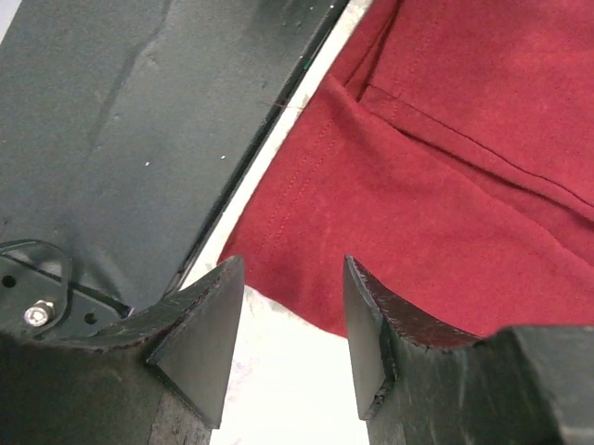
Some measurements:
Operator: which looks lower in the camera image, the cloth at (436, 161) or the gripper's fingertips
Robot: The gripper's fingertips.
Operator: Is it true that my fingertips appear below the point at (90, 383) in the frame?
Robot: No.
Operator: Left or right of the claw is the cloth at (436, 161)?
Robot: right
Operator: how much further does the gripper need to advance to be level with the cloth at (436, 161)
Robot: Approximately 69 mm.
